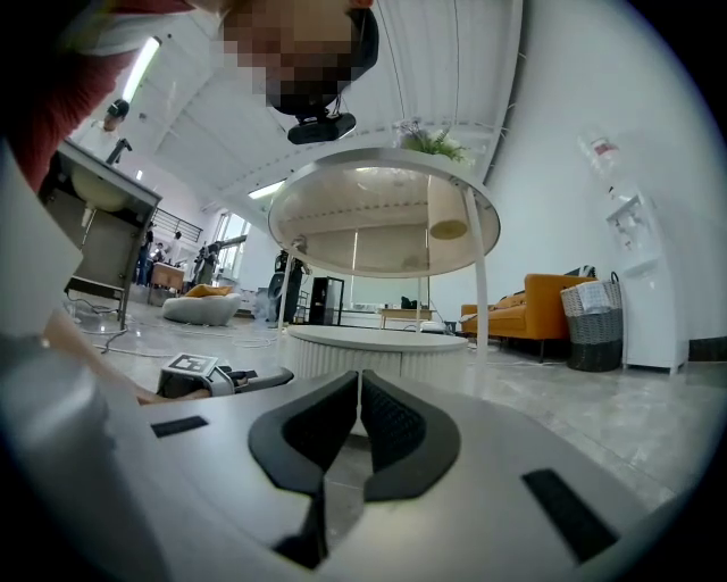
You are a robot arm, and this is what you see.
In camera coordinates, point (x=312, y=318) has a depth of 3328 millimetres.
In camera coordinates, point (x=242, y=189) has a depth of 2998 millimetres.
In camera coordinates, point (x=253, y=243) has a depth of 4779 millimetres.
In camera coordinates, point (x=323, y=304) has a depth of 3289 millimetres.
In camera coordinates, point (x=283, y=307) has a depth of 502 millimetres.
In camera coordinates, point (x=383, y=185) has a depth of 260 millimetres.
